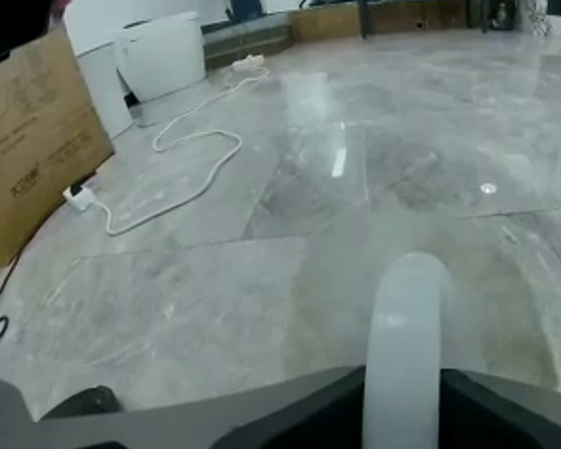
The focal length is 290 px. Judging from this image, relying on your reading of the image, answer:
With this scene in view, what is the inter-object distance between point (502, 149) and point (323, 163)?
34.1 centimetres

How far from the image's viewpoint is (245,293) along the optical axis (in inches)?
14.32

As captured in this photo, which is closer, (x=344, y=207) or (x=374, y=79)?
(x=344, y=207)

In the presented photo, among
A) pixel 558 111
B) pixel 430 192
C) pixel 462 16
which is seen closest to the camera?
pixel 430 192

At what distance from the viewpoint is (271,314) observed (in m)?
0.32

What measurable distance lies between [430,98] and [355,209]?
0.51 m

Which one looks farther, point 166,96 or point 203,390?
point 166,96

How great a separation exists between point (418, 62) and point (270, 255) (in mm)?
1149

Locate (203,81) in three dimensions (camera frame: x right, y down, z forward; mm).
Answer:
(-588, -975, 2050)

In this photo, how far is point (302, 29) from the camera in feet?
8.38

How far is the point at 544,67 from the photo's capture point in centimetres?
74.0

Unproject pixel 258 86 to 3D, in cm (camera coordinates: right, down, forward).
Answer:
(-12.6, -60.5, 129.6)

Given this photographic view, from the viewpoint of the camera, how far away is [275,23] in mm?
2555

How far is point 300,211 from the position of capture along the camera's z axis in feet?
1.49

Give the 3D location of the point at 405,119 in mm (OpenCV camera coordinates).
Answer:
(274, -252, 610)

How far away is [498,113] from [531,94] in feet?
0.73

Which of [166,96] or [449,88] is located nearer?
[449,88]

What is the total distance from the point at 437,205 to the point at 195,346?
13.84 inches

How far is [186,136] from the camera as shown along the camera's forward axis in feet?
3.24

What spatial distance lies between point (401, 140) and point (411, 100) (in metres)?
0.26

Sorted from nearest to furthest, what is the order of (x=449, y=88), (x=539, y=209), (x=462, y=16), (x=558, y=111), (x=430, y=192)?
1. (x=539, y=209)
2. (x=430, y=192)
3. (x=558, y=111)
4. (x=449, y=88)
5. (x=462, y=16)

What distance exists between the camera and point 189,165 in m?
0.76

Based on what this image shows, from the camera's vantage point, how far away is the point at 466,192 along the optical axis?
356 mm
